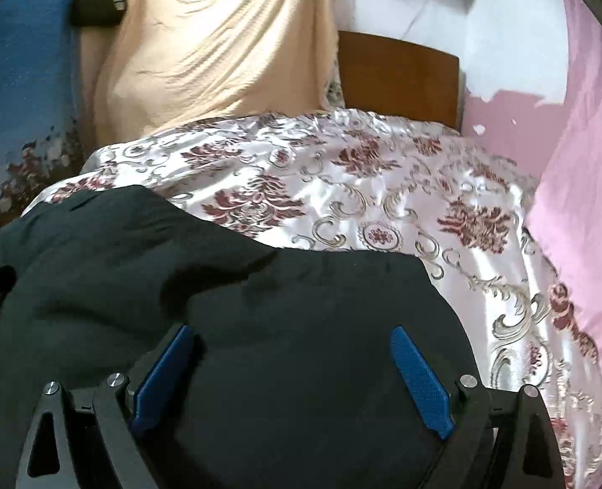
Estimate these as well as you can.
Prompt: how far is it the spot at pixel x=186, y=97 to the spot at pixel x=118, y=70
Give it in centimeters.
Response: ~47.7 cm.

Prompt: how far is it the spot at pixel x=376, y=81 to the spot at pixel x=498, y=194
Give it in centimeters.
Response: ~100.8 cm.

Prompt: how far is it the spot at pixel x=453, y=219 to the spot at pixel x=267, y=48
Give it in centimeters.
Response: ~99.9 cm.

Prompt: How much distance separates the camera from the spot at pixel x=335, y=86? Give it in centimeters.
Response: ~113.7 cm.

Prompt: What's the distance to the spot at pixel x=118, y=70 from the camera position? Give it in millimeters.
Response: ~779 mm.

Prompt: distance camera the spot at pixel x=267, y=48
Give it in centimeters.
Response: ~85.3 cm.

